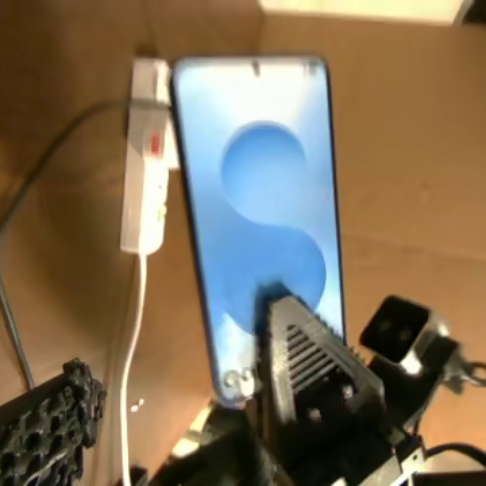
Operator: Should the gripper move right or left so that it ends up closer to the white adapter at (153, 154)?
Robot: Left
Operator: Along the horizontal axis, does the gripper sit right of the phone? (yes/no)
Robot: Yes
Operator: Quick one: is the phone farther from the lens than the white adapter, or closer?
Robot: Closer
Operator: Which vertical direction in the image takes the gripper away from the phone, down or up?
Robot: Down
